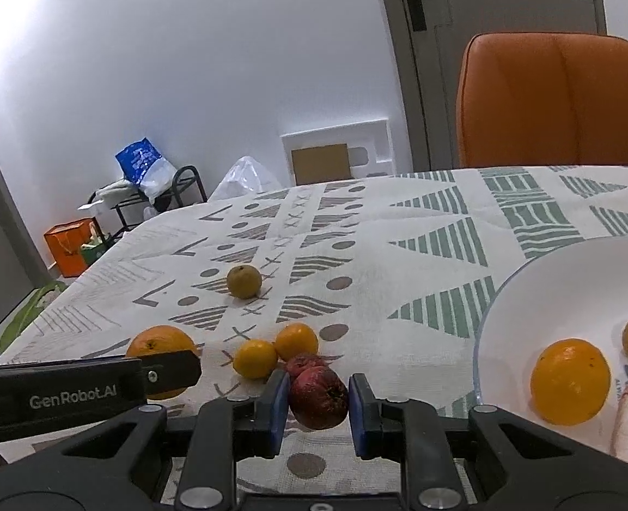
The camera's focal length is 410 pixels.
Where along the depth axis is the spot at (214, 284), counting from the camera, in inches? About 13.1 inches
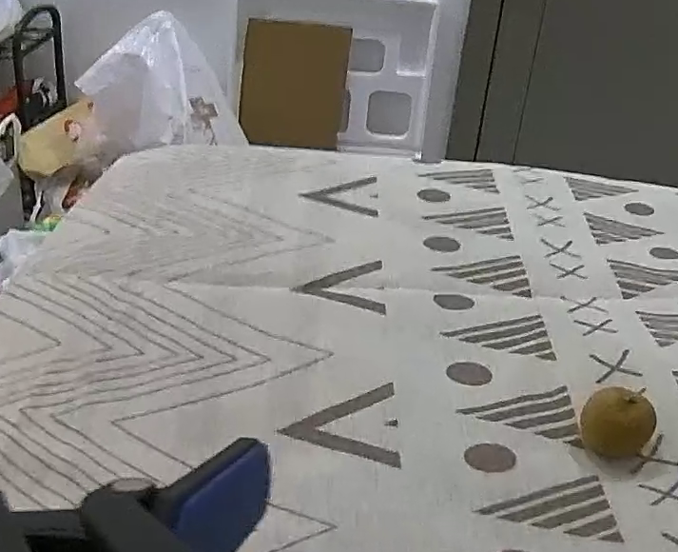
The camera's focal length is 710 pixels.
Where along the depth axis is the spot at (168, 55), counting from the camera, in inches? About 55.8 inches
